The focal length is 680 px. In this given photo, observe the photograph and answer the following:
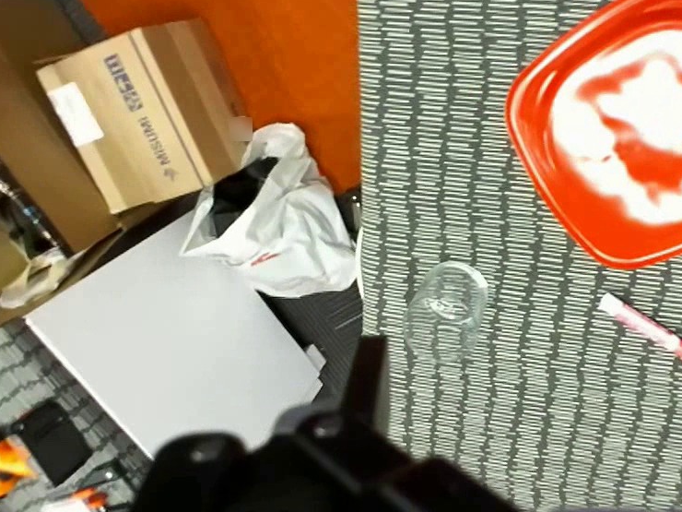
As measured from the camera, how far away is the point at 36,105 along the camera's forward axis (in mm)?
1306

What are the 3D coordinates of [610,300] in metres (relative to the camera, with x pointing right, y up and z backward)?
(0.290, -0.047, -0.697)

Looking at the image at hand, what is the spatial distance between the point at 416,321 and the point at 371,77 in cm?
28.2

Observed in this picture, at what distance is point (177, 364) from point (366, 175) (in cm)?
66.4

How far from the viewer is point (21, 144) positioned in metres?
1.25

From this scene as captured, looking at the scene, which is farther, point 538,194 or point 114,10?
point 114,10

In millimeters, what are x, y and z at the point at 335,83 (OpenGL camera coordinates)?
(-8, 326, -1312)

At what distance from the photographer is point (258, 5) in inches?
51.35

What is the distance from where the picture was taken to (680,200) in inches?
24.60

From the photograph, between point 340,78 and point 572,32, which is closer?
point 572,32

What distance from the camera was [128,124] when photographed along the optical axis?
1264mm

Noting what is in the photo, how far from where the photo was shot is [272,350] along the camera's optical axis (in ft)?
4.78

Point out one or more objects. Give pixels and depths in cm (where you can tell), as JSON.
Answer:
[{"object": "white plastic bag", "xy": [289, 219], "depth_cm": 128.3}, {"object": "clear cup", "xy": [445, 312]}, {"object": "marker", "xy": [649, 327], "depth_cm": 69.1}]

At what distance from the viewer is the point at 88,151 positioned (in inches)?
51.95

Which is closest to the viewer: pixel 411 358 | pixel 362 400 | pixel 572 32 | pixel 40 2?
pixel 362 400

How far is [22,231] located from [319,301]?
1.944 feet

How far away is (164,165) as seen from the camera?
4.185 ft

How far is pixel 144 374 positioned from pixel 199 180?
1.147 ft
